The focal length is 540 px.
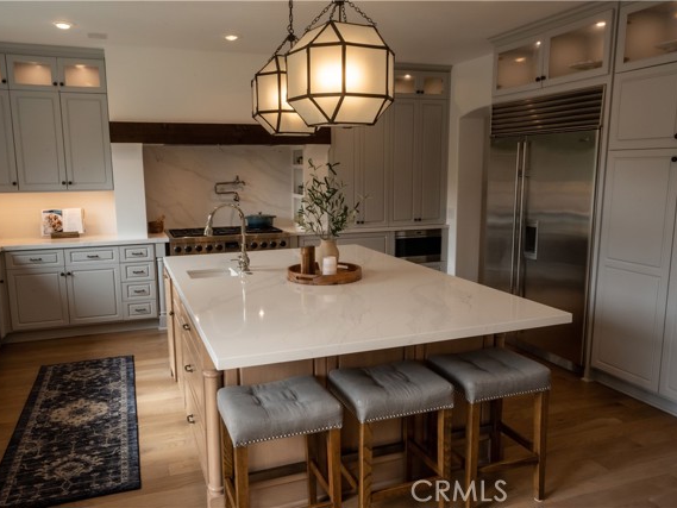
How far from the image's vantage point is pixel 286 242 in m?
5.23

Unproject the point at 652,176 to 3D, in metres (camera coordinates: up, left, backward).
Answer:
(0.48, -1.95, -3.36)

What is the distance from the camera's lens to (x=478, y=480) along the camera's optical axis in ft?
8.64

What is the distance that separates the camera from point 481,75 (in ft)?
17.2

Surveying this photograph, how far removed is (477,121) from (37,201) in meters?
4.52

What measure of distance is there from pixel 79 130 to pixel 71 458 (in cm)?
308

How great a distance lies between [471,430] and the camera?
2.28 meters

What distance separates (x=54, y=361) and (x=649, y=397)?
14.3ft

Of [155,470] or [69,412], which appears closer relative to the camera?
[155,470]

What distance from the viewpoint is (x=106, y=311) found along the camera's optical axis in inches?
190

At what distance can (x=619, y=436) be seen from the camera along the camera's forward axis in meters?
3.13

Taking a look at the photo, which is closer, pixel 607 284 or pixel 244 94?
pixel 607 284

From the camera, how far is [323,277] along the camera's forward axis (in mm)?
2901

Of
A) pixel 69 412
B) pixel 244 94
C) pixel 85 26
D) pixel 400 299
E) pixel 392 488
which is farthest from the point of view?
pixel 244 94

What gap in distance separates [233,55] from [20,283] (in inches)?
110

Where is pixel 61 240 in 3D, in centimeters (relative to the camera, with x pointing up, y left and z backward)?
(12, 247, -472)

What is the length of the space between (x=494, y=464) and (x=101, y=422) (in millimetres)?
2275

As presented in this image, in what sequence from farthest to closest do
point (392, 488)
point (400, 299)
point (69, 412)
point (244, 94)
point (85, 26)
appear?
point (244, 94) > point (85, 26) > point (69, 412) > point (400, 299) > point (392, 488)

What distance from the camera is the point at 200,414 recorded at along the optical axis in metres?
2.53

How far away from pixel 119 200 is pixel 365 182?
243 cm

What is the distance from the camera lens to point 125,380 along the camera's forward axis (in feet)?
12.6

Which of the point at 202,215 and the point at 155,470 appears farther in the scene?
the point at 202,215

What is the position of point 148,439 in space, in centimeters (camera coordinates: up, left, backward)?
(-106, 109, -304)
